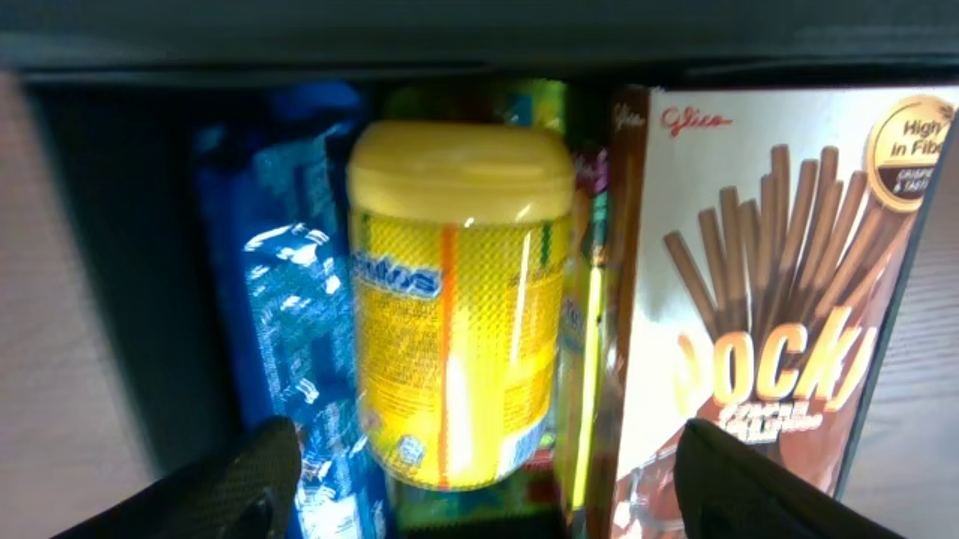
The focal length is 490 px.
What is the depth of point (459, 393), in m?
0.115
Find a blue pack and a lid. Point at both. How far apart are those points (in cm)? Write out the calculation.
Blue pack: at (271, 154), depth ~ 11.8 cm
Lid: at (441, 172), depth ~ 10.0 cm
Difference across the image ~ 4.3 cm
Depth difference = 11.8 - 10.0 = 1.8 cm
Straight-line distance = sqrt(difference across the image**2 + depth difference**2) = sqrt(4.3**2 + 1.8**2) = 4.7 cm
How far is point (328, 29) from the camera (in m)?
0.079
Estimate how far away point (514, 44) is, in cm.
8.6
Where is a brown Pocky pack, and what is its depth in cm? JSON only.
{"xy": [773, 178], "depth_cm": 10.0}
